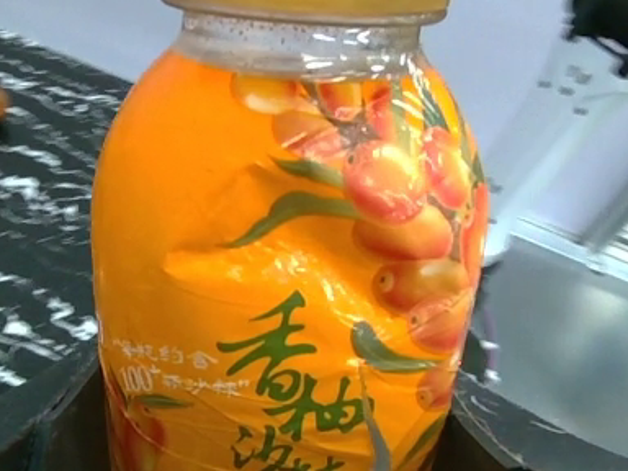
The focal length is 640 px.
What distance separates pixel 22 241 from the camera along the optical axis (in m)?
0.611

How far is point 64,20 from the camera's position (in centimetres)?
88.4

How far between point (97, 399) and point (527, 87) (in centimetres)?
80.8

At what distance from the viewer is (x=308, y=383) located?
85 mm

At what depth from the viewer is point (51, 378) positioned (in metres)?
0.107

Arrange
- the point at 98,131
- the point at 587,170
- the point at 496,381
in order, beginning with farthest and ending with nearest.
1. the point at 587,170
2. the point at 98,131
3. the point at 496,381

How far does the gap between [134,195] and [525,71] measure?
2.654ft

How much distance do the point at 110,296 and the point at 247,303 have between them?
23mm

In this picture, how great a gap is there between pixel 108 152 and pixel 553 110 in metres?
0.467

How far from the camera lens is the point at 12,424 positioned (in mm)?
83

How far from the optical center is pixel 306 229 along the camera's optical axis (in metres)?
0.080

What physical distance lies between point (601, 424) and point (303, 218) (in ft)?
2.331

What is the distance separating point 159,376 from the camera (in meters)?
0.089

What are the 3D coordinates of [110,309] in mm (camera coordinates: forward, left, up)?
(92, 30, -11)

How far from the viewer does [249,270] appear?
80 mm

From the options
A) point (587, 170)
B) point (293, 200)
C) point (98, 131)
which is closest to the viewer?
point (293, 200)

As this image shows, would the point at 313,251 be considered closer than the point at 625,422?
Yes

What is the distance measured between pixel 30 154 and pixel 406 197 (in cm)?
70.8

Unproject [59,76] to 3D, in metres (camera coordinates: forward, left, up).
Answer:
(0.823, 0.333, 0.209)

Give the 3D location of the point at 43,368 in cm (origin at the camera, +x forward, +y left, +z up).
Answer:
(52.1, 22.9, -11.3)

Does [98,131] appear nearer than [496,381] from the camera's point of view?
No

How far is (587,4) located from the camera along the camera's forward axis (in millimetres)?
466

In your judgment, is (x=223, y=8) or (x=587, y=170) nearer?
(x=223, y=8)
